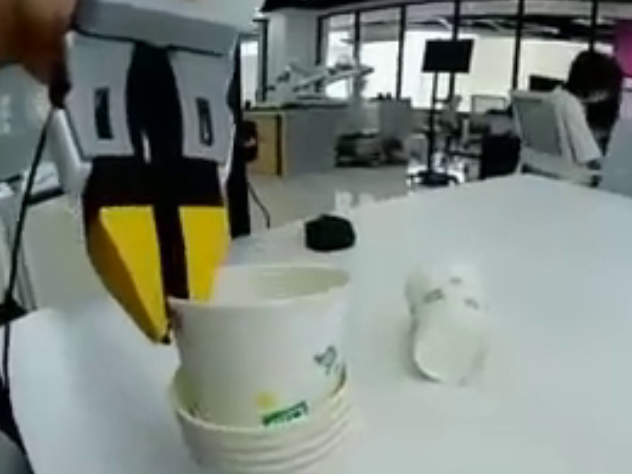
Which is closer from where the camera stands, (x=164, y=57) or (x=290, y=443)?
(x=290, y=443)

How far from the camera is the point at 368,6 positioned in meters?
5.247

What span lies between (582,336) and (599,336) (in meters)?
0.014

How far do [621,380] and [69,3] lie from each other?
0.389 metres

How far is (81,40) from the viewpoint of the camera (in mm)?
190

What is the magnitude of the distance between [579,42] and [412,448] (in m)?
5.061

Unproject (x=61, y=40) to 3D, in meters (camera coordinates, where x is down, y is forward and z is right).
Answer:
(-0.094, 0.207, -0.123)

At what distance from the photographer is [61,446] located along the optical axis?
293mm

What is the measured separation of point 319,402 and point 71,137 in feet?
0.437

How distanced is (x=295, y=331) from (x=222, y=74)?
0.445ft

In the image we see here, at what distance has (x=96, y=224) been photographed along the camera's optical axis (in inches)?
6.60

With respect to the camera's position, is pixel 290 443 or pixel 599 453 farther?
pixel 599 453

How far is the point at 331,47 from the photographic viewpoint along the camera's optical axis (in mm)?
5567

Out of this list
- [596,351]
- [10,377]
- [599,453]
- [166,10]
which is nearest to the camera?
[166,10]

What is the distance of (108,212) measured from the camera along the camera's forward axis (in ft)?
0.557

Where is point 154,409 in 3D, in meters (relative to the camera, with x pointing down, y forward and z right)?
(0.109, 0.320, -0.113)

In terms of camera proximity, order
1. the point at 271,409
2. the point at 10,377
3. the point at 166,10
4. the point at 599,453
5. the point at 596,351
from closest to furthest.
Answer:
1. the point at 271,409
2. the point at 166,10
3. the point at 599,453
4. the point at 596,351
5. the point at 10,377

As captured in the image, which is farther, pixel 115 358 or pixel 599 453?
pixel 115 358

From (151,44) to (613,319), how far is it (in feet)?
1.245

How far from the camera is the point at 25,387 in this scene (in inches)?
14.25

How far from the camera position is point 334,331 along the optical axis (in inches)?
6.56

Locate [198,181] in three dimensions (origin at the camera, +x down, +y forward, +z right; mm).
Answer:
(-23, 200, -47)

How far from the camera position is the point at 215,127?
21.9 centimetres
